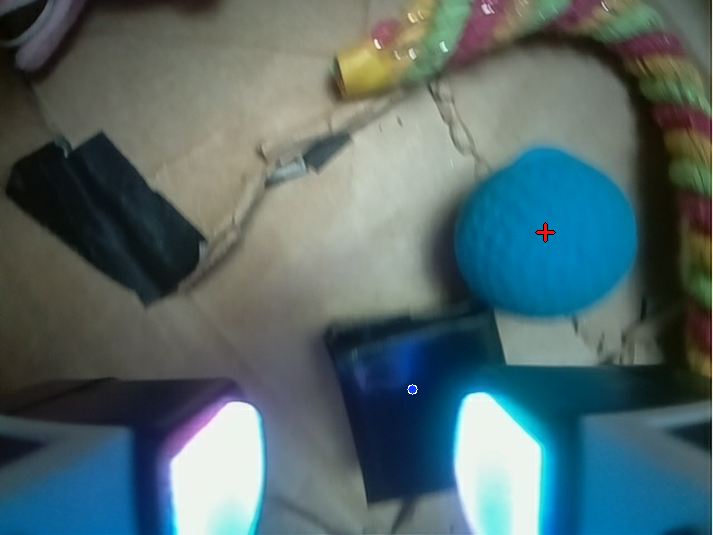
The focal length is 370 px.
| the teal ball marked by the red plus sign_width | 0.040 m |
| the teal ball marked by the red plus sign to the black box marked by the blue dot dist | 0.046 m |
